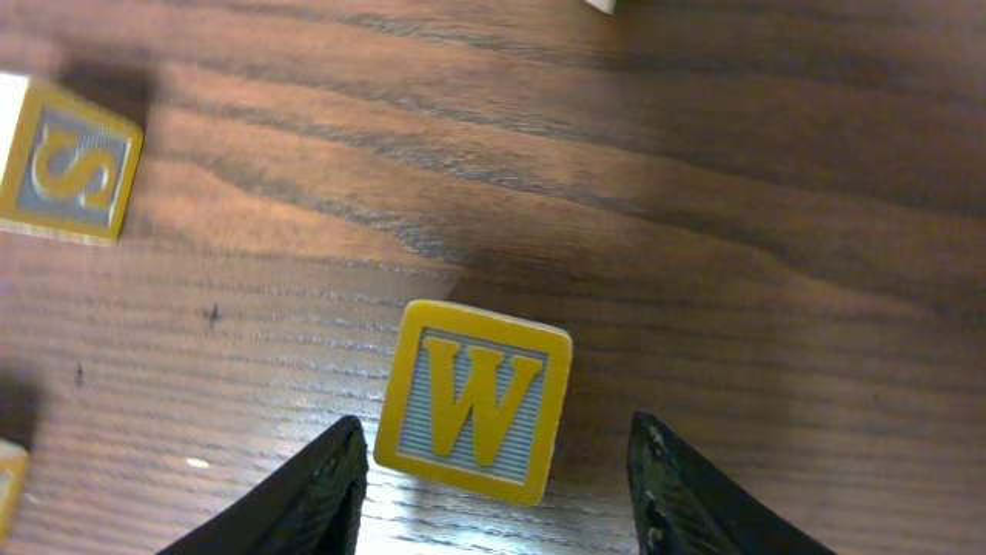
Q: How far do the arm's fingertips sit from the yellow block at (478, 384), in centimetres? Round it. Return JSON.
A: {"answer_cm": 2}
